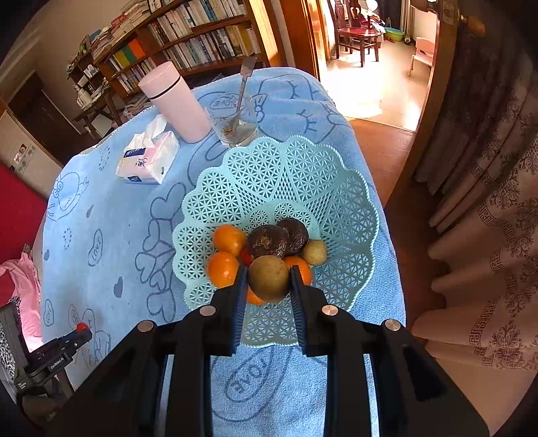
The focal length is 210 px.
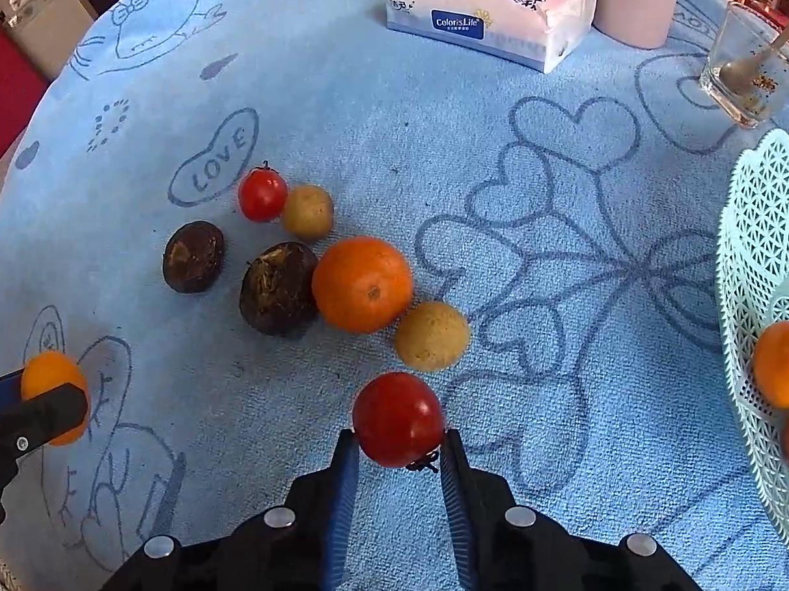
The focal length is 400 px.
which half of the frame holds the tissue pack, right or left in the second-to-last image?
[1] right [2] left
2
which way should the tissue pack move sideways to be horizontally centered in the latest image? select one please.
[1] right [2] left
2
